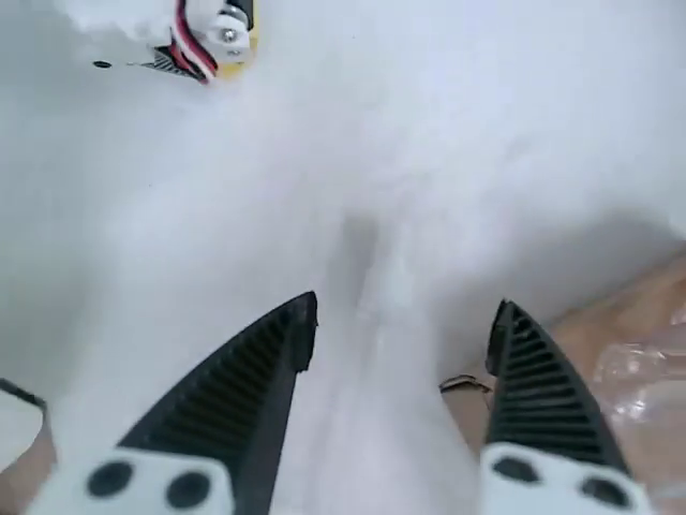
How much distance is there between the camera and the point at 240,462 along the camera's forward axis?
0.08 meters

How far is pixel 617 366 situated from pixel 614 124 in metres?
0.13

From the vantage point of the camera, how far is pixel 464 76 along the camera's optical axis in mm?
259

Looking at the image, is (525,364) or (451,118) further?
(451,118)

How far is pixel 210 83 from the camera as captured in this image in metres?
0.24

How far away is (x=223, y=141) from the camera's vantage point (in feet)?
0.76

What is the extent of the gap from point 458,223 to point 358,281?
0.186 feet

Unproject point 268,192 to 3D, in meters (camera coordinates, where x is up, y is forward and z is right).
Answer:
(0.031, 0.226, -0.040)

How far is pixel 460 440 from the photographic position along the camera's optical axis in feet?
0.66

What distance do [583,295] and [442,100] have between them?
0.394ft

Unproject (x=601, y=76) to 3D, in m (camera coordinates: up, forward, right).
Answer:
(0.100, 0.269, 0.138)

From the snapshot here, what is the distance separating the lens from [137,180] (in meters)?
0.22

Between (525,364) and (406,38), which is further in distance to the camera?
(406,38)

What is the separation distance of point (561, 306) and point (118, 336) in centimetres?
19.4

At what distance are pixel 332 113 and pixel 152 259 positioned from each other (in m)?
0.11

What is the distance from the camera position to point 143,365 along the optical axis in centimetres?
19.7

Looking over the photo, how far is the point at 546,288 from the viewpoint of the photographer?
0.742 feet

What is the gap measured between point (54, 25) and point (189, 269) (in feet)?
0.50

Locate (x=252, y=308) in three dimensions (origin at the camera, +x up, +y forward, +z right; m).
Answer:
(-0.022, 0.208, -0.043)

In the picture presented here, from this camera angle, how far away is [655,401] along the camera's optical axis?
0.21m
